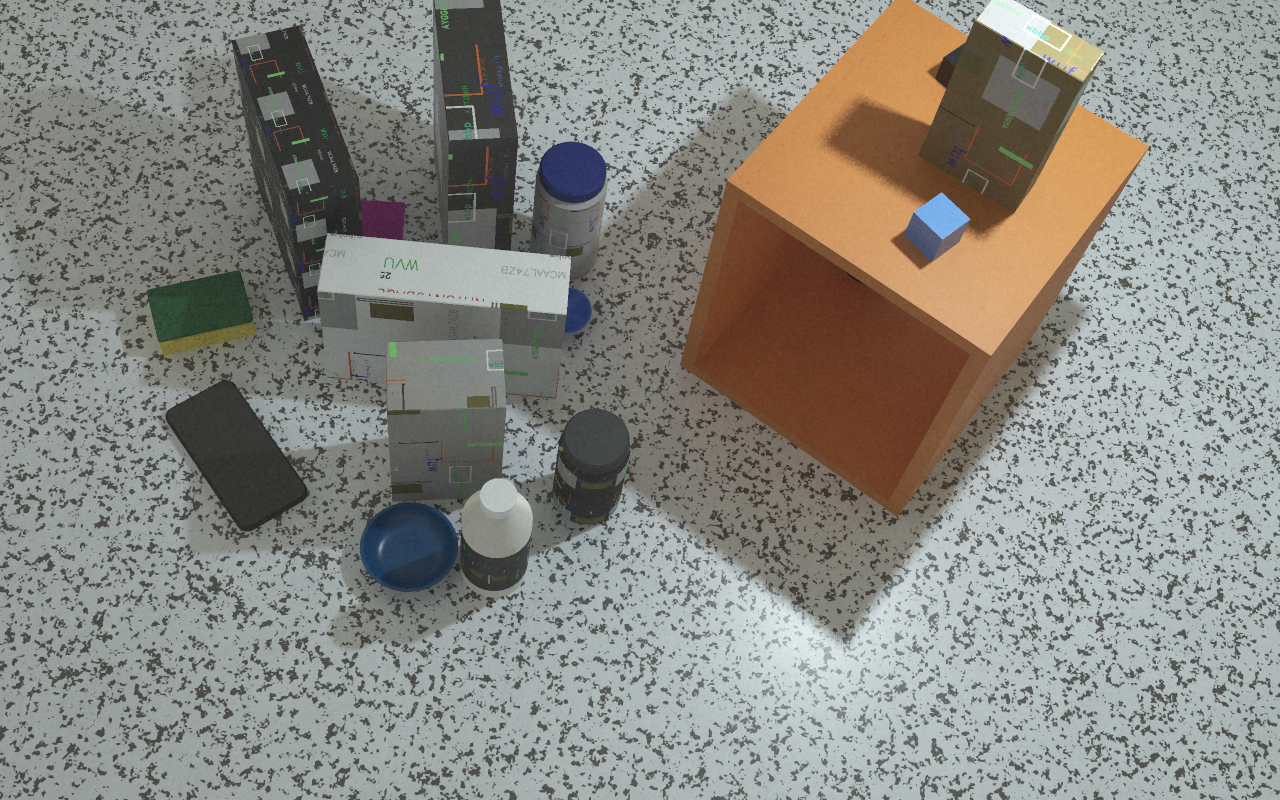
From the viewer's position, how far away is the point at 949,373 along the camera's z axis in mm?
1579

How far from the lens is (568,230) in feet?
4.974

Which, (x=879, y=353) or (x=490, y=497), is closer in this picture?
(x=490, y=497)

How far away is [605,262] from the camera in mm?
1615

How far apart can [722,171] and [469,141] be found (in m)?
0.376

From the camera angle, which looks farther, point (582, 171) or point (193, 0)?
point (193, 0)

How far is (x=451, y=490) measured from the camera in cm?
146.0

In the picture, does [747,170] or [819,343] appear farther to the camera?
[819,343]

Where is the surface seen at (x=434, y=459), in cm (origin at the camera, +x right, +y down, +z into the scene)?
(-17.5, 5.1, 140.4)

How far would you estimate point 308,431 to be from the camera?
4.901 feet

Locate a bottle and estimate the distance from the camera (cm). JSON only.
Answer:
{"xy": [495, 539], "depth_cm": 134.1}

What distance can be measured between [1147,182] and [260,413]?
94.0 cm

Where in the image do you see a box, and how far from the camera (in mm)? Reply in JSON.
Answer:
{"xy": [1008, 101], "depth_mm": 1239}

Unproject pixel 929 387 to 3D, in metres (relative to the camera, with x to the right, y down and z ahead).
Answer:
(0.275, -0.012, 1.569)

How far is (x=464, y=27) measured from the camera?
4.722ft

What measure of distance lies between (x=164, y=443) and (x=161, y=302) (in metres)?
0.132

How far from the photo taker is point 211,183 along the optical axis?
161.0 centimetres

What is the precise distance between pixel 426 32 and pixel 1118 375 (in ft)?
2.585

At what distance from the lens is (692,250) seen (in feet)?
5.356
